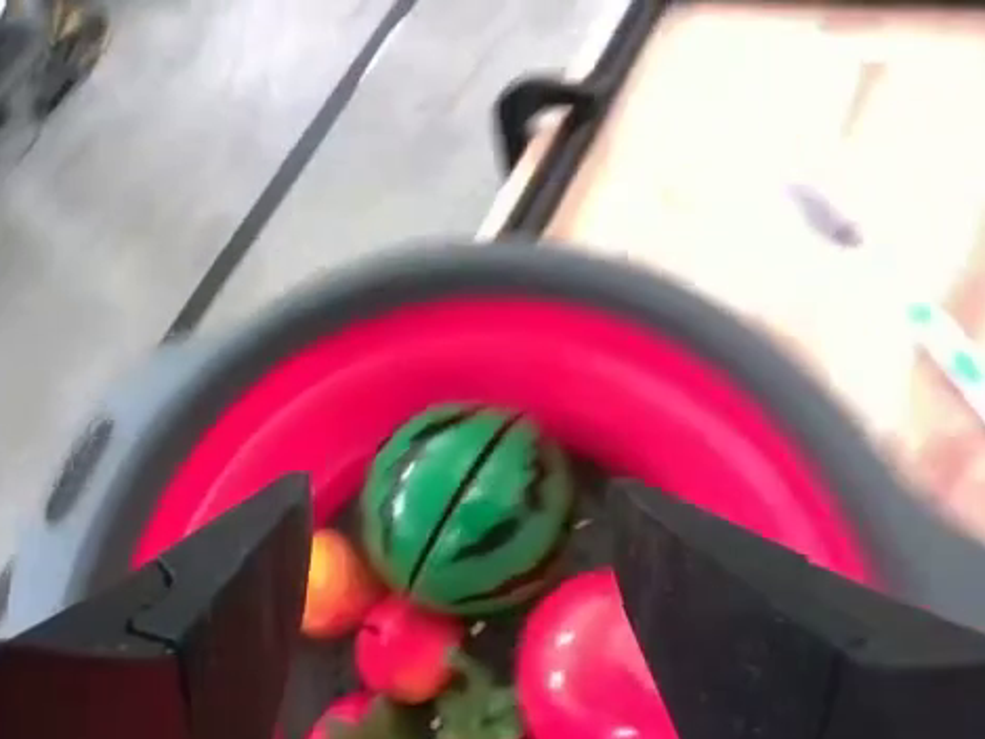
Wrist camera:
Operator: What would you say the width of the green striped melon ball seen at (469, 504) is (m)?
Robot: approx. 0.05 metres
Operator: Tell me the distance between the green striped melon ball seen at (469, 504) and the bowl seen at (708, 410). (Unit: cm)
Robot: approx. 6 centimetres
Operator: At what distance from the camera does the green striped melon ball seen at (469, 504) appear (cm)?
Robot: approx. 18 centimetres
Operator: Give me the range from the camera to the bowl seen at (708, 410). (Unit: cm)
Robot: approx. 17 centimetres
